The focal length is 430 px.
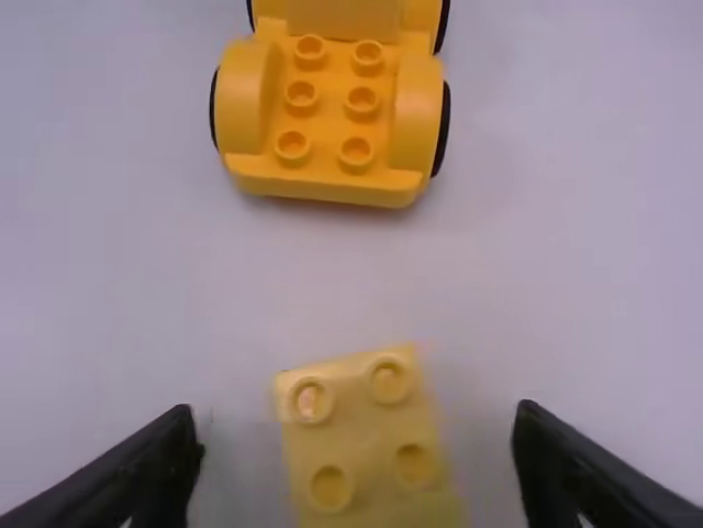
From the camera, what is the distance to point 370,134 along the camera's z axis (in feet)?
0.367

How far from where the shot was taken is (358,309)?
118 millimetres

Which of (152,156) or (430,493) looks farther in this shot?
(152,156)

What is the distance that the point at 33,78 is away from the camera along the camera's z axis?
14.3 cm

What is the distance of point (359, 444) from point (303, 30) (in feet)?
0.356

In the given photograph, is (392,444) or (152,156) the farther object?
(152,156)

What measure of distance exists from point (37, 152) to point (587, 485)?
166 mm

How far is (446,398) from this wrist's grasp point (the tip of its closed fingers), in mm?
28

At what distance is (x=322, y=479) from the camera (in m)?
0.087

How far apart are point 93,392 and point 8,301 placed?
0.120ft

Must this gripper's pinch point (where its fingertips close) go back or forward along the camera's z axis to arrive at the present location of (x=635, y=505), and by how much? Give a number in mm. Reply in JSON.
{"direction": "back", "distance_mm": 39}

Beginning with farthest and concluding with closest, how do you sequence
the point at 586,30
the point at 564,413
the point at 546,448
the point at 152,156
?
the point at 586,30 → the point at 152,156 → the point at 564,413 → the point at 546,448

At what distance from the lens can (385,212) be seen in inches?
5.07

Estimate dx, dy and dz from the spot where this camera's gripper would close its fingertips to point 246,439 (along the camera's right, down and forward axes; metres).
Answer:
(-0.027, 0.007, 0.011)

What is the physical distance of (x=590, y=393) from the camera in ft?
0.369

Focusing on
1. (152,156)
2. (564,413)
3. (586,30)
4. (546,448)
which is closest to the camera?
(546,448)

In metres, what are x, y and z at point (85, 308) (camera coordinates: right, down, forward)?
(-0.073, 0.011, 0.116)

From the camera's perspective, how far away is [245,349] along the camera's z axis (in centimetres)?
11.4

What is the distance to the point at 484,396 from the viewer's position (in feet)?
0.365

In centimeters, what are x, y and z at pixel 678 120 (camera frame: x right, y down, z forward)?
(11.1, -5.0, 14.5)

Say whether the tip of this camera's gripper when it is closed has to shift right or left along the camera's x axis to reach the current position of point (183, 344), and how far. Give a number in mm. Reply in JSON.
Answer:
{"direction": "left", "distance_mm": 45}

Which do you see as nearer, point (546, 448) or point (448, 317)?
point (546, 448)

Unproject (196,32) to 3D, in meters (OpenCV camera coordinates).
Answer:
(-0.056, -0.084, 0.152)

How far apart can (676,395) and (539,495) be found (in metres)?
0.059

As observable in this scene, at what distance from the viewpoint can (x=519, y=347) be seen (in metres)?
0.116

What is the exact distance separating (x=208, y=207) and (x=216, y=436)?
0.211 ft

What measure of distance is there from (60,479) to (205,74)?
4.95 inches
